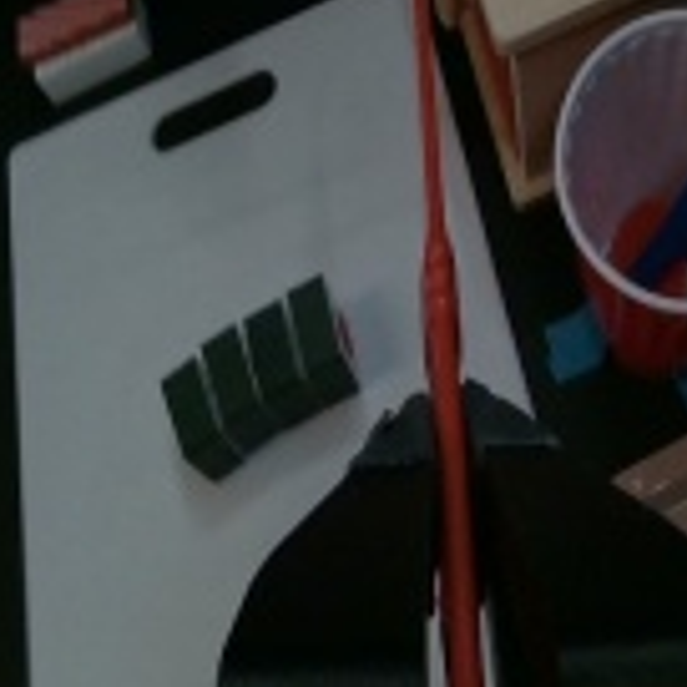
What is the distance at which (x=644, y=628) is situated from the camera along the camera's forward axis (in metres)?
0.07

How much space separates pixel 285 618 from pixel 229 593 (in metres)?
0.33

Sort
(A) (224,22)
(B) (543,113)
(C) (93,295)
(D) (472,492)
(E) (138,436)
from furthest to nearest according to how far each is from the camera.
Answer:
(A) (224,22) > (C) (93,295) > (E) (138,436) > (B) (543,113) > (D) (472,492)

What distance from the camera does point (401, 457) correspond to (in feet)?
0.36

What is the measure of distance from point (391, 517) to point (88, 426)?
1.249 feet

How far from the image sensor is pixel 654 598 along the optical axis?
7.7cm

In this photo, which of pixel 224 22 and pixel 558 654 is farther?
pixel 224 22

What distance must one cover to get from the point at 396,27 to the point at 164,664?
11.82 inches

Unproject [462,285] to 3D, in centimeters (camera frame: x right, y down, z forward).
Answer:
(6.3, -2.3, 41.3)

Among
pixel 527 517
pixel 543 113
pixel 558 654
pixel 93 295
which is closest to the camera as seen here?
pixel 558 654

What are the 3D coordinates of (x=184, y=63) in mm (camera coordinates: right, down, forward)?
(-102, -135, 517)

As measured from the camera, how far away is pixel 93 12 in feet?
1.67

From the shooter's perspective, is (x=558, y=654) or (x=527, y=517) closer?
(x=558, y=654)

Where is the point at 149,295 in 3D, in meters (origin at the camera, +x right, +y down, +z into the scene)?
(-0.111, -0.021, 0.465)

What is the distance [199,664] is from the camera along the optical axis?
1.271ft

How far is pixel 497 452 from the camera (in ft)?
0.36

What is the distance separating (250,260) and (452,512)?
0.35m

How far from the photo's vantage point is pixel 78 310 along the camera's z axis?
47.5 centimetres

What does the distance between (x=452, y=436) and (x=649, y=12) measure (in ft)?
0.89

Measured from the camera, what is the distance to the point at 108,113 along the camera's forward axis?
52.0 cm

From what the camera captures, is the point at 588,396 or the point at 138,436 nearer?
the point at 588,396

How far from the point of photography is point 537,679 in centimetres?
8.1

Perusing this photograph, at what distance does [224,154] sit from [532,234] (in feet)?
0.62
